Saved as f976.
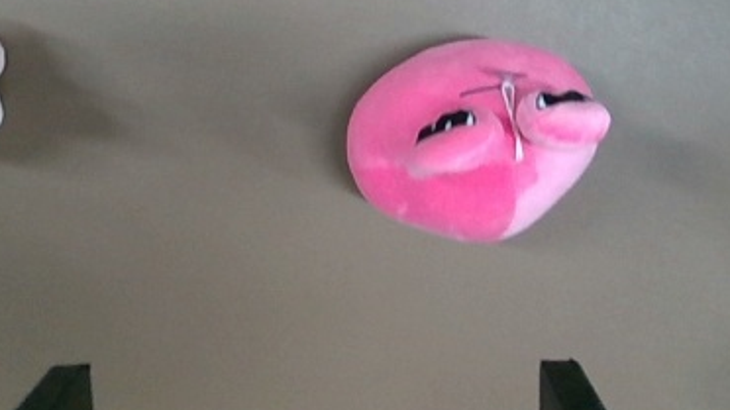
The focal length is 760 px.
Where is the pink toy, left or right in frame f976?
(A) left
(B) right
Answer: (B) right
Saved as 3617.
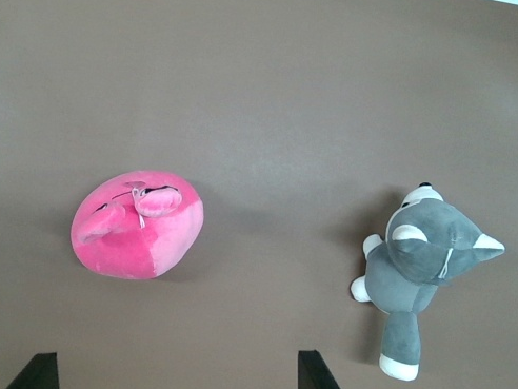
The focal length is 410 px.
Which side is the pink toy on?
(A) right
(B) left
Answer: (B) left
